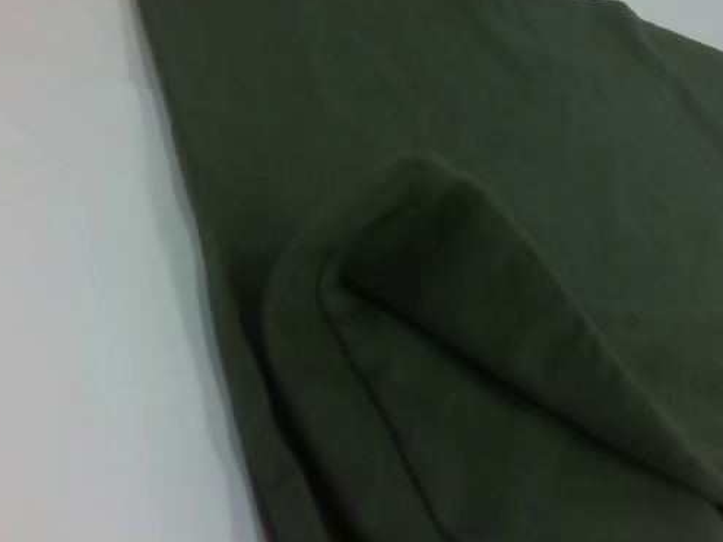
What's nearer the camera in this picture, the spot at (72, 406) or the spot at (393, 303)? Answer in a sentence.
Weighing the spot at (72, 406) against the spot at (393, 303) for camera distance, the nearer is the spot at (72, 406).
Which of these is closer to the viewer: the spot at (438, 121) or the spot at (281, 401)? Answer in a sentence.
Looking at the spot at (438, 121) and the spot at (281, 401), the camera sits closer to the spot at (281, 401).
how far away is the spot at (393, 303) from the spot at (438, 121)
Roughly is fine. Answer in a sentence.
The actual distance between the spot at (438, 121) and the spot at (393, 303) is close to 5 inches.
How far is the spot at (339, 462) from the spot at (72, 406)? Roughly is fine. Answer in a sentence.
The distance of the spot at (339, 462) from the spot at (72, 406) is about 3 inches.
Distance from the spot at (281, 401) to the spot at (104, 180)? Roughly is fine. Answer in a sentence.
The estimated distance from the spot at (281, 401) to the spot at (104, 180) is 3 inches.
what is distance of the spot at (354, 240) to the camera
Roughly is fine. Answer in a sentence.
Measured from the camera, the spot at (354, 240) is 11 inches away.
